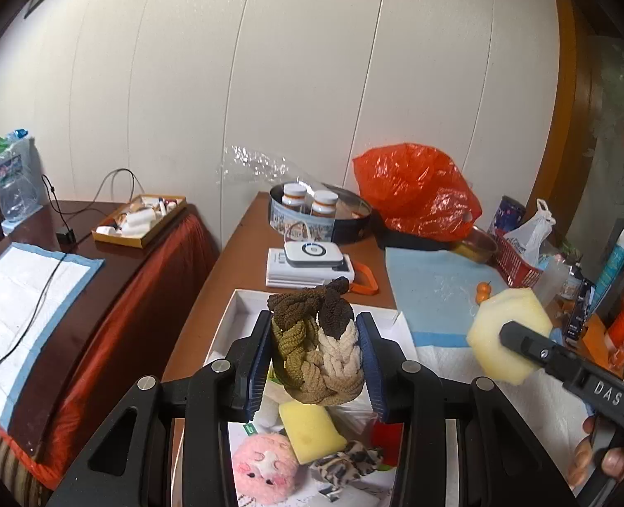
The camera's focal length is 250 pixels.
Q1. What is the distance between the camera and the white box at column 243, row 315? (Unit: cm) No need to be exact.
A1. Around 36 cm.

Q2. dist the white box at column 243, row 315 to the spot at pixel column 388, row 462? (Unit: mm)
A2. Just about 274 mm.

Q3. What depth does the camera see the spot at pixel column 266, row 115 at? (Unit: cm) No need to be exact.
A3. Depth: 66 cm.

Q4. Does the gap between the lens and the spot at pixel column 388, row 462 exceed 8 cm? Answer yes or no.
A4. Yes

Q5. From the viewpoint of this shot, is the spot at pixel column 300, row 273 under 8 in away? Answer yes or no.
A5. No

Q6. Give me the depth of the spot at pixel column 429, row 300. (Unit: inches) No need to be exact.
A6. About 18 in from the camera.

